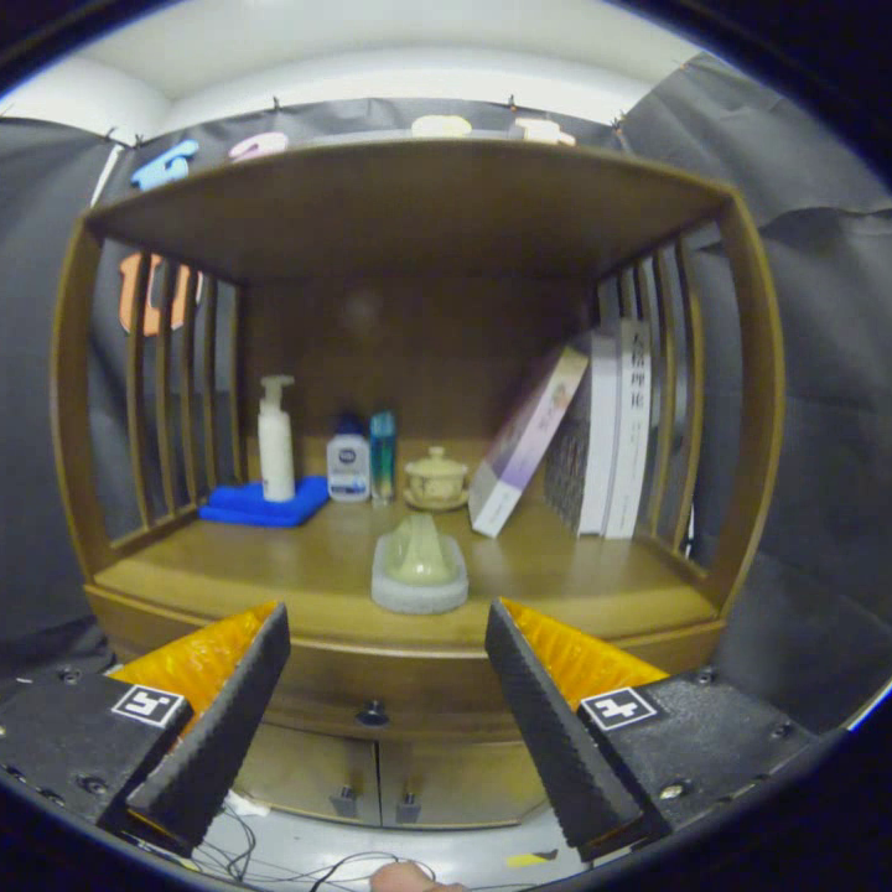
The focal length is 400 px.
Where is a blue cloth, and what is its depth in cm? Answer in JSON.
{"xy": [259, 511], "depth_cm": 45.6}
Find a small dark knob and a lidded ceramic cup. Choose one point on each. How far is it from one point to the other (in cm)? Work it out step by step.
Small dark knob: pixel (373, 714), depth ≈ 22.5 cm
Lidded ceramic cup: pixel (436, 478), depth ≈ 49.3 cm
Offset across the image ≈ 19.0 cm
Depth offset = 49.3 − 22.5 = 26.8 cm
Distance = √(offset across the image² + depth offset²) = √(19.0² + 26.8²) = 32.9 cm
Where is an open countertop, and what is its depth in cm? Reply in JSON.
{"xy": [284, 576], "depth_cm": 32.5}
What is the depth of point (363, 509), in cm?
52.0
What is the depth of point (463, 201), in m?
0.270
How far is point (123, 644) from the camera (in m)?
0.259
